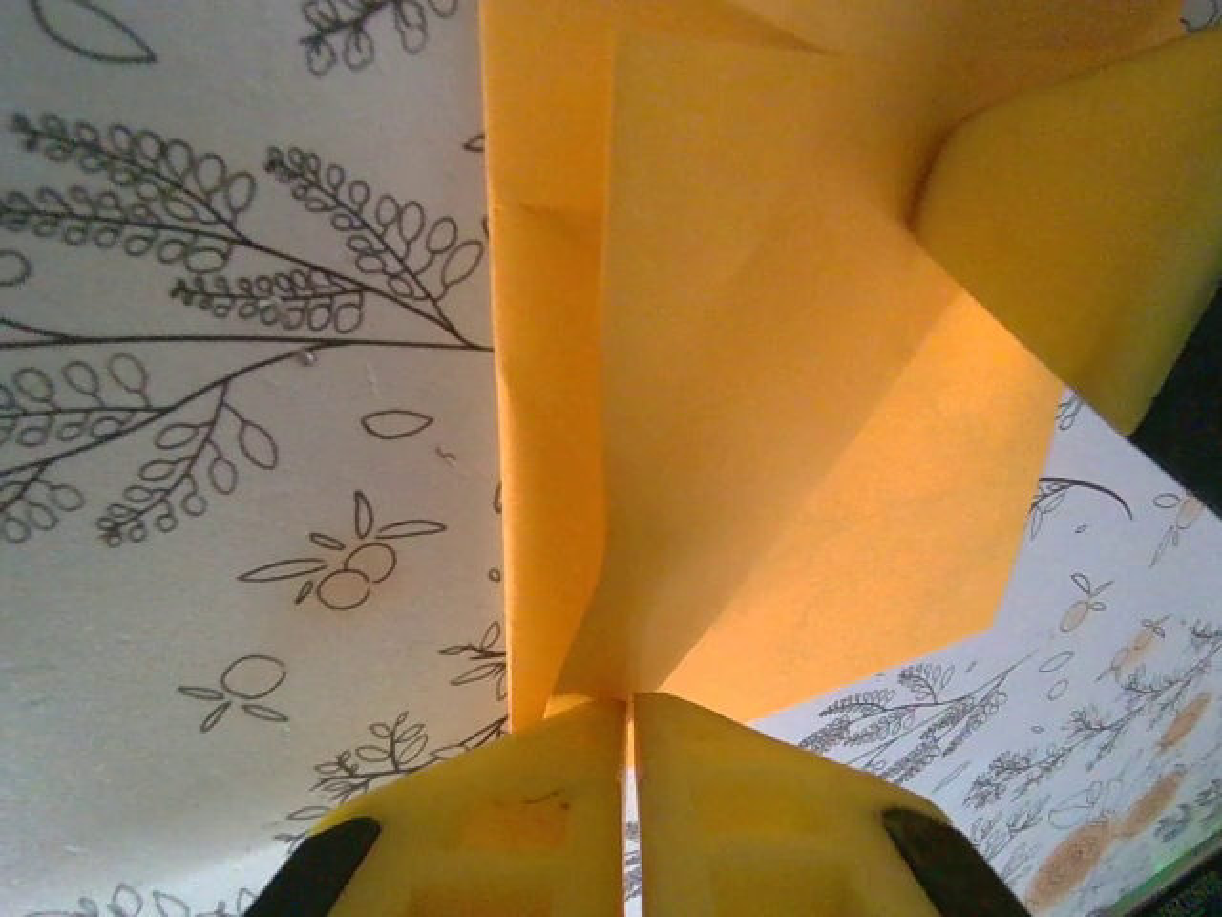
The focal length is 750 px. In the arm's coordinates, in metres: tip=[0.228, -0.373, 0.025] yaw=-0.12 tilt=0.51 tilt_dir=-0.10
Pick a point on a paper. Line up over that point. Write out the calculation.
Paper: pixel (728, 170)
Where the gripper would land: (603, 695)
Offset right in the picture ≈ 0.016 m
Offset up in the picture ≈ 0.065 m
Picture right, in the arm's axes = (cos(yaw), sin(yaw)) = (cos(-0.12), sin(-0.12)) = (0.993, -0.120)
Picture up, in the arm's axes = (-sin(yaw), cos(yaw)) = (0.120, 0.993)
Move = offset right * picture right + offset up * picture up = 0.016 * (0.993, -0.120) + 0.065 * (0.120, 0.993) = (0.024, 0.063) m
New position = tip + move = (0.228, -0.373) + (0.024, 0.063) = (0.252, -0.310) m
Distance to move = sqrt(0.024^2 + 0.063^2) = 0.067 m
Already lined up (within 0.02 m)? 0.067 >= 0.02, so no
